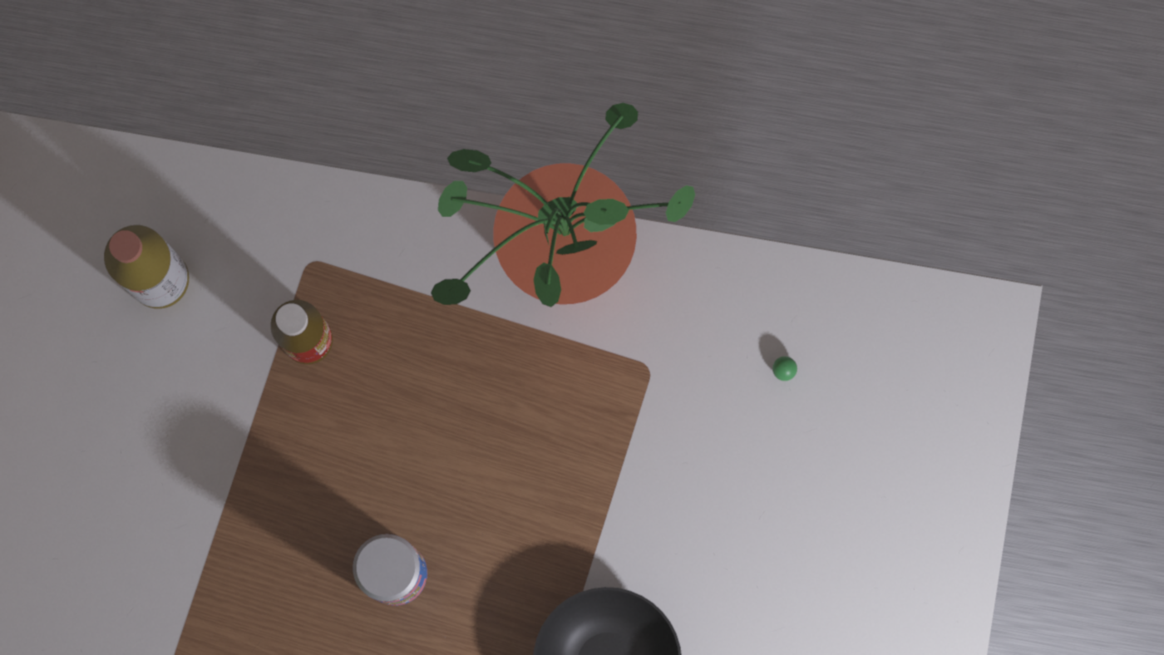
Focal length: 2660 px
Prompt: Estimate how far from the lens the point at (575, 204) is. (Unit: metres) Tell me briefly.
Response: Around 2.47 m.

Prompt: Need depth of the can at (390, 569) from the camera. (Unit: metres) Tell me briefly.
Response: 2.63 m.

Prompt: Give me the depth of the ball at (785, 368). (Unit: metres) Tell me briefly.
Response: Depth: 2.75 m.

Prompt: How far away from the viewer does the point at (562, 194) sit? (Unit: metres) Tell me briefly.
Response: Looks like 2.67 m.

